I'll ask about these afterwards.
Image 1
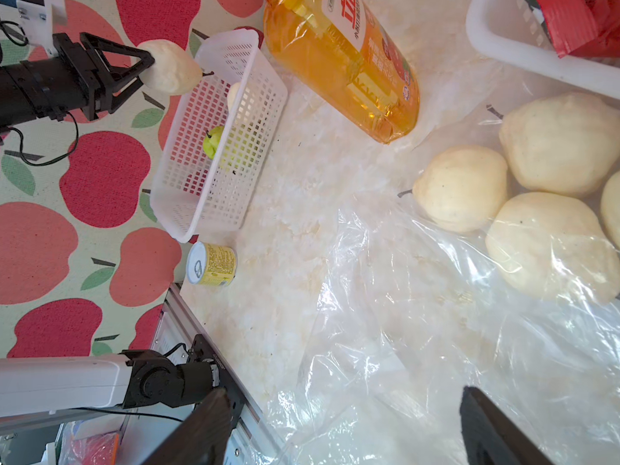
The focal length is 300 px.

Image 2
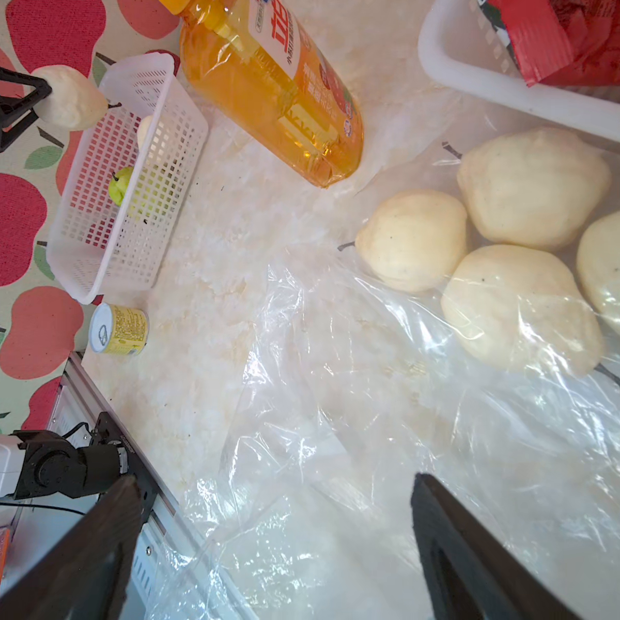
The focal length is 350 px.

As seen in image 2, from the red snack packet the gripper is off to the left.
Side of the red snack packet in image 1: right.
